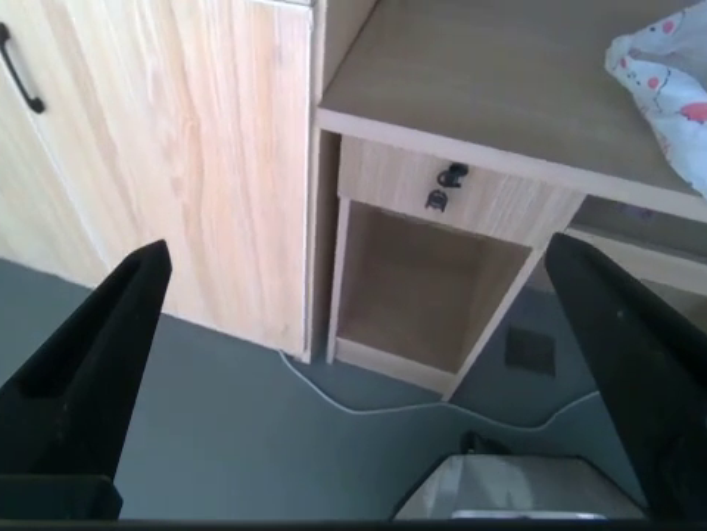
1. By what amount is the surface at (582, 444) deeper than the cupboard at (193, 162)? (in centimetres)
The gap is 39.5 centimetres.
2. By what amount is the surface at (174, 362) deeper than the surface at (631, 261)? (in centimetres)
The gap is 44.2 centimetres.
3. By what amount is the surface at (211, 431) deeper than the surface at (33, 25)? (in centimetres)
The gap is 42.3 centimetres.
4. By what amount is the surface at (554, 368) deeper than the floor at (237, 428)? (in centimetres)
The gap is 16.0 centimetres.
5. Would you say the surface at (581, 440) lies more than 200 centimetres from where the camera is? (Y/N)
N
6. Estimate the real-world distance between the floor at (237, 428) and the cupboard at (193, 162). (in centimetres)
The distance is about 59.1 centimetres.
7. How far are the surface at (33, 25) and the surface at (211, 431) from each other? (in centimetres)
78.1 centimetres or so.
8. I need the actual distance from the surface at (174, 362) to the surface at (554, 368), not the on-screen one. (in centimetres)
Around 88.0 centimetres, point to point.
